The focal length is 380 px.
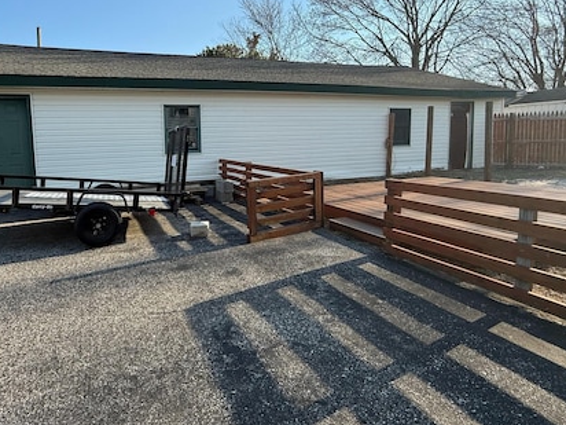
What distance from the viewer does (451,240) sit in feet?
14.6

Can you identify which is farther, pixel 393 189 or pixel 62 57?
pixel 62 57

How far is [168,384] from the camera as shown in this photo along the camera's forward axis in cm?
246

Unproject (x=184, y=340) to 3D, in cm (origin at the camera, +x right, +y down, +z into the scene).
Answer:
(-78, 98, 297)

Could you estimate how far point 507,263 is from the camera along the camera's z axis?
396 centimetres

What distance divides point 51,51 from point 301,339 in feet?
33.6

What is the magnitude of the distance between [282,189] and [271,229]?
66 centimetres

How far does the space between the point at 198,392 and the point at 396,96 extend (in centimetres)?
1064

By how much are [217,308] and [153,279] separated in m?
1.03

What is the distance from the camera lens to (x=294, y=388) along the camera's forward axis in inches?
99.4

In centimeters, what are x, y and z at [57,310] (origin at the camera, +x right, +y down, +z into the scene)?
(-210, 91, 331)

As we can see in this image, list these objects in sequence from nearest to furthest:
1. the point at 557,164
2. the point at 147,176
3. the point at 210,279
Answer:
the point at 210,279 < the point at 147,176 < the point at 557,164

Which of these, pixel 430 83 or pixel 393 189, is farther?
pixel 430 83

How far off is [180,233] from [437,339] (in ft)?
13.1

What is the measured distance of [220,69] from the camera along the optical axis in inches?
387

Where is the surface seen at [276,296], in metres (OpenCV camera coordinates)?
(-0.09, 0.80, 3.85)

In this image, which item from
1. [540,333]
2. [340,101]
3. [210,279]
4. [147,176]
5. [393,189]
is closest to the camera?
[540,333]

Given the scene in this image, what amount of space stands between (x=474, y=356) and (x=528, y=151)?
14979mm

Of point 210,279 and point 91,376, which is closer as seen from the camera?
point 91,376

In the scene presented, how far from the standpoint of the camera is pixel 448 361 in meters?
2.94

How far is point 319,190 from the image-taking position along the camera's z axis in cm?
636

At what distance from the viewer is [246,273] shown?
443 cm

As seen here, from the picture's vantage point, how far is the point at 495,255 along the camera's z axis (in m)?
4.08
